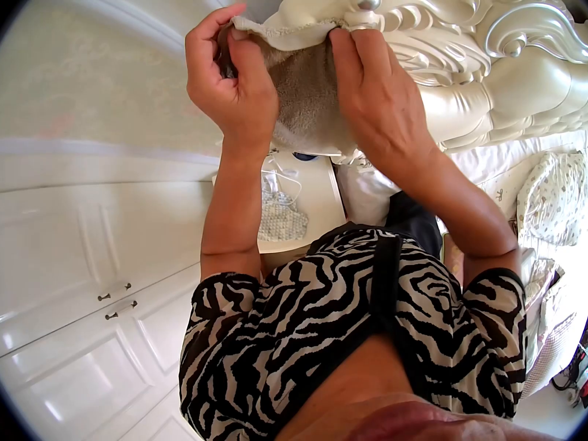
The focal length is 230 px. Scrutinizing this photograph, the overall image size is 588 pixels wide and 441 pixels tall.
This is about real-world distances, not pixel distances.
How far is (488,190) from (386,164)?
925 millimetres

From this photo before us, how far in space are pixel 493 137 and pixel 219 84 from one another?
719 millimetres

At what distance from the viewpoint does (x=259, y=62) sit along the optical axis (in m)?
0.135

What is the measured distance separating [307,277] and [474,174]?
90.4cm

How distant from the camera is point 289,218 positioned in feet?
2.948

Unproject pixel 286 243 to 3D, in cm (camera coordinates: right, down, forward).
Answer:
(-3.0, 9.1, 90.9)

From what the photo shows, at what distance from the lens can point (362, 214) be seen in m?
0.885

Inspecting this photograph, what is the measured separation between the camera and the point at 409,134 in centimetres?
15.6

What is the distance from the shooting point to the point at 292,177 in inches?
34.90

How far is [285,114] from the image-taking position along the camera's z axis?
0.879 ft

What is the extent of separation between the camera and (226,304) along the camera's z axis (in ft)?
0.806

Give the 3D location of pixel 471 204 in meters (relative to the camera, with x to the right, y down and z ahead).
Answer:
(0.193, -0.016, 0.191)

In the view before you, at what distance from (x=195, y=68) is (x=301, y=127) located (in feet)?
0.684

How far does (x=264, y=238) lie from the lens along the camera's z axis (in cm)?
93.8

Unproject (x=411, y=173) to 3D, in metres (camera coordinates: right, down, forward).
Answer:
(0.105, -0.042, 0.181)

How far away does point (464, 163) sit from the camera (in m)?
0.718
